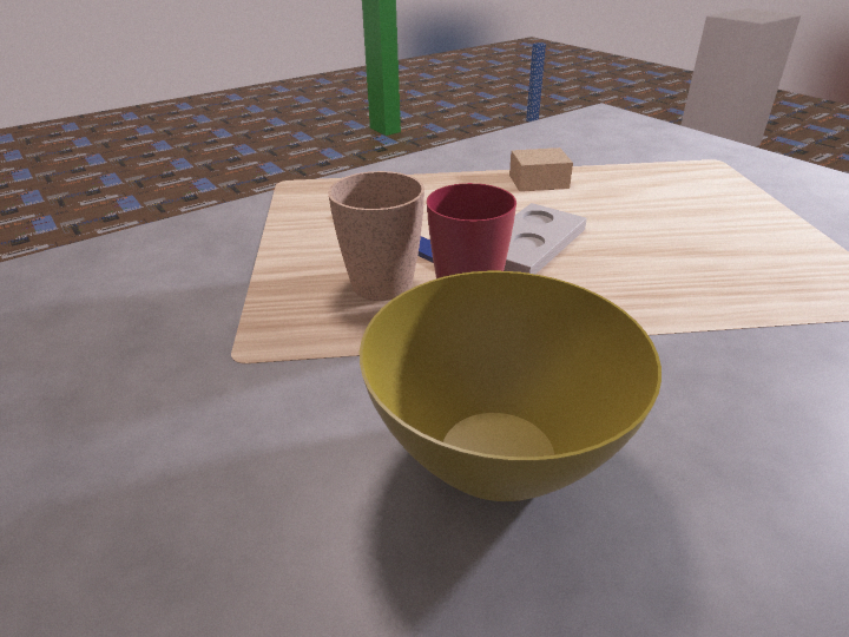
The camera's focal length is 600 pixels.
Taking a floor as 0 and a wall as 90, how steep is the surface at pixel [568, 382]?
approximately 58°

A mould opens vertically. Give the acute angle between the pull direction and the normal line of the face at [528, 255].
approximately 0°

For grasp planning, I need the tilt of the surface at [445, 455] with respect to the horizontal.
approximately 79°

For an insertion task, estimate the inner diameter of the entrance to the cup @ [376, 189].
approximately 3 in

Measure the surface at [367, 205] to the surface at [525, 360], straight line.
approximately 9 in

